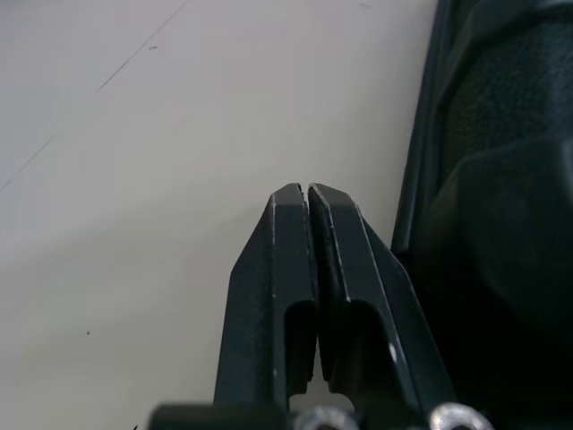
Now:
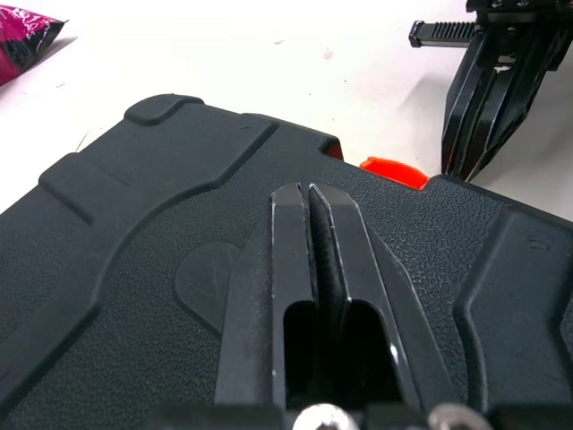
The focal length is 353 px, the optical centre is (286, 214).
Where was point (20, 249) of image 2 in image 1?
out of view
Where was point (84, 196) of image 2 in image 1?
out of view
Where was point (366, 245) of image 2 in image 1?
on the gripper
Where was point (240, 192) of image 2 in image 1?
out of view
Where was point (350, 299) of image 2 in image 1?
on the gripper
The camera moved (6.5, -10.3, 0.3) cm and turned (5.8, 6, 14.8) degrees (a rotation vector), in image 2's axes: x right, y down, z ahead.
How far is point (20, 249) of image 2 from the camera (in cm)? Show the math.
Same point in image 1: out of view, so can't triangulate
Depth by eye ≈ 13.4 cm
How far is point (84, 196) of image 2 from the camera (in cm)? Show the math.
Same point in image 1: out of view, so can't triangulate
Depth by eye ≈ 14.7 cm
